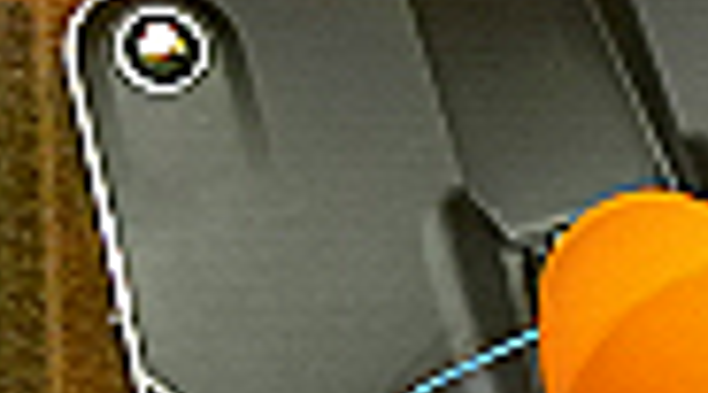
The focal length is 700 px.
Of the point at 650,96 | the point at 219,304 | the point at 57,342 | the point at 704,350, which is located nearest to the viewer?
the point at 704,350

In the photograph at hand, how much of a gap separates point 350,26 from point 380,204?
0.125 m

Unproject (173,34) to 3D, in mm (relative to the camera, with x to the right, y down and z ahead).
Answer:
(-111, -101, 457)

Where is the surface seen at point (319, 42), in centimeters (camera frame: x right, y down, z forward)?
(-2.2, -10.3, 47.3)

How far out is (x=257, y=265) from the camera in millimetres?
437

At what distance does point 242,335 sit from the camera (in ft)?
1.406

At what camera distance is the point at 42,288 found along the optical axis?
27.01 inches

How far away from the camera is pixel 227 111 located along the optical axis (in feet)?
1.486

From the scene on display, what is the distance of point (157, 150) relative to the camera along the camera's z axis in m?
0.443

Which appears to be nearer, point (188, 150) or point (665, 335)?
point (665, 335)

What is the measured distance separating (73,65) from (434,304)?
0.262 meters

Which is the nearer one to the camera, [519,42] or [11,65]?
[519,42]

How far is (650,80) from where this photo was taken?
538mm

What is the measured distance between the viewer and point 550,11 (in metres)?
0.563

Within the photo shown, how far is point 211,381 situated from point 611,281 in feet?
1.029

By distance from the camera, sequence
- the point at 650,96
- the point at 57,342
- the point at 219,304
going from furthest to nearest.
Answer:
the point at 57,342, the point at 650,96, the point at 219,304

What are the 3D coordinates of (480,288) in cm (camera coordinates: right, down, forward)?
(8.1, 5.9, 44.0)

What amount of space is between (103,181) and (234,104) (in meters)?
0.089

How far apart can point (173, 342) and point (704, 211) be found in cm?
32.9

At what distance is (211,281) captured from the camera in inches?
17.03

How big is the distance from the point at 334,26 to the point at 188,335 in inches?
8.60

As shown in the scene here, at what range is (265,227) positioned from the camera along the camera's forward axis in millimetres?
442

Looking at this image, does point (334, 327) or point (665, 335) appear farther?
point (334, 327)
